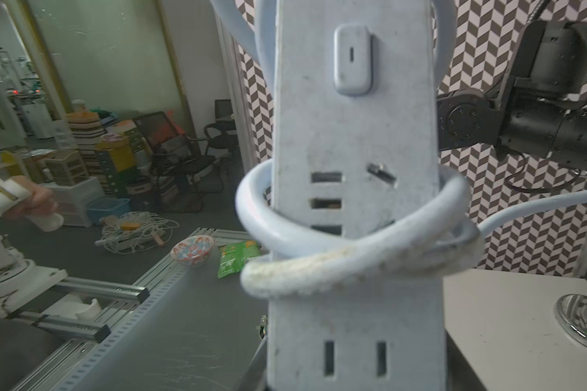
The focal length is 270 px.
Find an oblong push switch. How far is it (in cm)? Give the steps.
Location: (351, 35)
Opposite edges: (352, 24), (352, 95)
Size in pixels = 95 - 24 = 71 px
Physical size ~ 1.9 cm
Distance from the camera = focal length * physical size / size in pixels = 270 * 1.9 / 71 = 7.2 cm
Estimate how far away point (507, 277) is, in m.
0.772
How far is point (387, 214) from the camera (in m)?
0.067
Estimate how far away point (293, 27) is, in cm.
7.3
